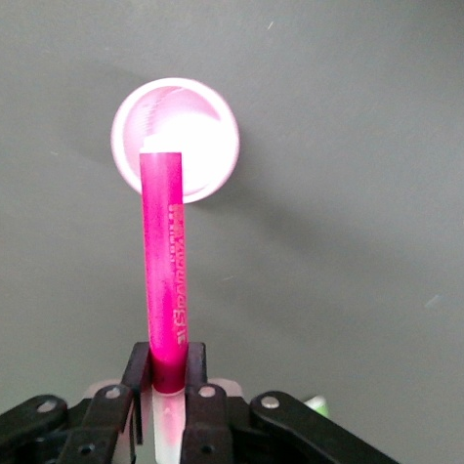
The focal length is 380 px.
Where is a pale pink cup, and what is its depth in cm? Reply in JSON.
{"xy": [179, 109], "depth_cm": 35.6}
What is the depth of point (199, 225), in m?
0.401
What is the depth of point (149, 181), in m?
0.131
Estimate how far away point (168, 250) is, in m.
0.135
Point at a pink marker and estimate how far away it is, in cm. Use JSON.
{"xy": [159, 168], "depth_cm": 12.8}
